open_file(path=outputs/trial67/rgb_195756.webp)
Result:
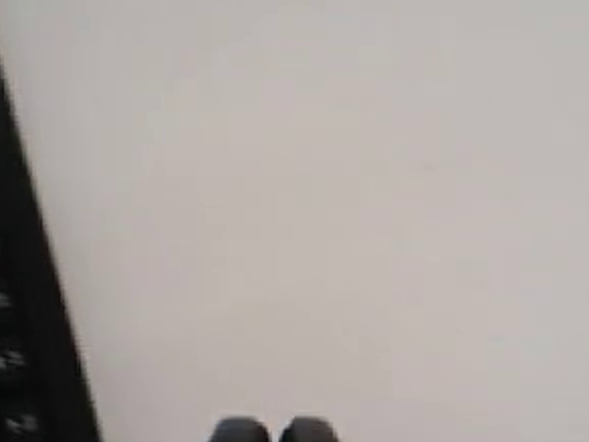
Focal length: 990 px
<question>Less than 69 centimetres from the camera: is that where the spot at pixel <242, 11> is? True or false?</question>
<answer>true</answer>
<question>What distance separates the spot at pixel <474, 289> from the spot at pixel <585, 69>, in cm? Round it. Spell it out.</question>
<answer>twelve centimetres</answer>
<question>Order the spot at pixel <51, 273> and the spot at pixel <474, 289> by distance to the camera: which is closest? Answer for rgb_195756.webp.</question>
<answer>the spot at pixel <51, 273></answer>
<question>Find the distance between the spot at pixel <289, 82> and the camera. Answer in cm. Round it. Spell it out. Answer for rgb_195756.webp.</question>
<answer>thirty-eight centimetres</answer>
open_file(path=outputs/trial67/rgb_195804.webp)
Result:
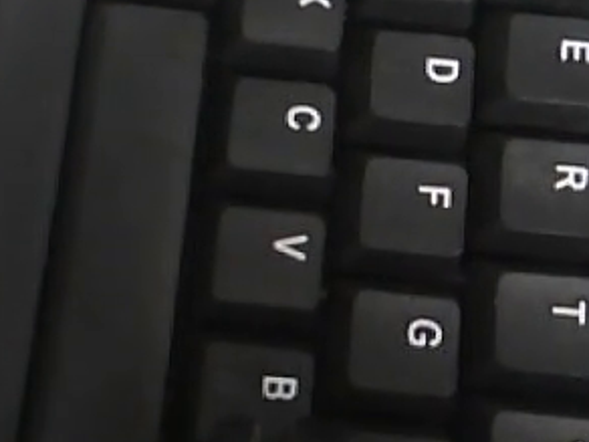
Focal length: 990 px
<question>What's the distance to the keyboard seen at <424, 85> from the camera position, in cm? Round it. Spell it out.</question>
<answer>fourteen centimetres</answer>
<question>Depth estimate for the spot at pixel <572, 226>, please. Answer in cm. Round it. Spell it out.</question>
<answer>fourteen centimetres</answer>
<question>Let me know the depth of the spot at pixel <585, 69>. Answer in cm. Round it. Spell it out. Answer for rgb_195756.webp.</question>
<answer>forty-one centimetres</answer>
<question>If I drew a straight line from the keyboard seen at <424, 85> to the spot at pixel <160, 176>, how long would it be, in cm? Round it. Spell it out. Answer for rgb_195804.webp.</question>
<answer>four centimetres</answer>
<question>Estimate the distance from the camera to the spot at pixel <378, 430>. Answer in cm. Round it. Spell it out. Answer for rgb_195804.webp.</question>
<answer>thirteen centimetres</answer>
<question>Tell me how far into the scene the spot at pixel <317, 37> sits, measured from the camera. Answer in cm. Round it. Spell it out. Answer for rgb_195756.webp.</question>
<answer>thirty-nine centimetres</answer>
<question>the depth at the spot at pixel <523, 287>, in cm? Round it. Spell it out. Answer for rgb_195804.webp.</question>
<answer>fourteen centimetres</answer>
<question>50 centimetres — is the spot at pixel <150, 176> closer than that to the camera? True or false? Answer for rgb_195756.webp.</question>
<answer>true</answer>
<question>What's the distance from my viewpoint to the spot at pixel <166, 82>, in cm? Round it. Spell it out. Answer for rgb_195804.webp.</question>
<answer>fourteen centimetres</answer>
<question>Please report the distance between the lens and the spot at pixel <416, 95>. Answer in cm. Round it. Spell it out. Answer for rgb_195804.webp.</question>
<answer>fourteen centimetres</answer>
